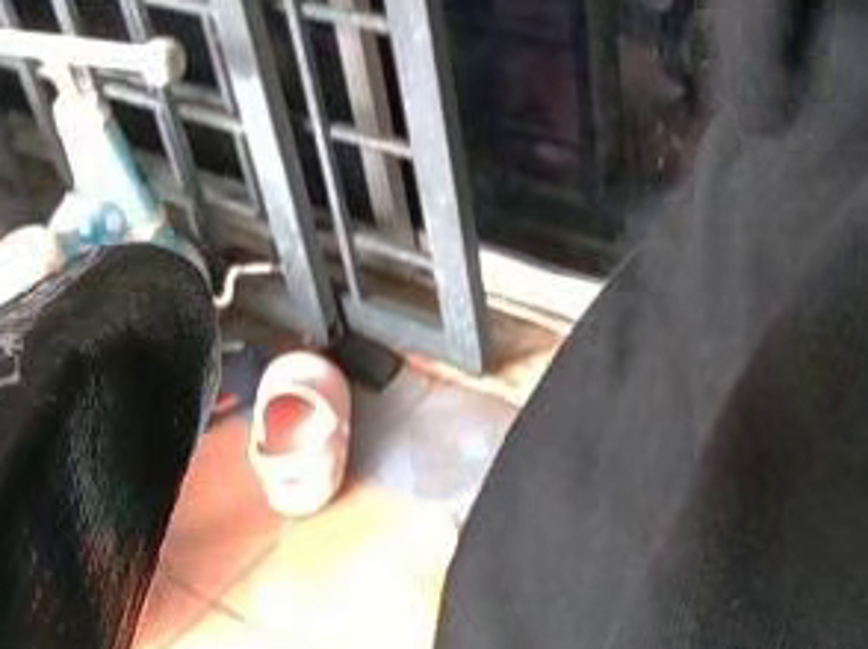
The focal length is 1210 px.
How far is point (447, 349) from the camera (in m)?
1.18
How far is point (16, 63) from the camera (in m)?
1.32
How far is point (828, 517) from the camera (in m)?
0.11
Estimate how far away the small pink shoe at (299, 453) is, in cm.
115.0
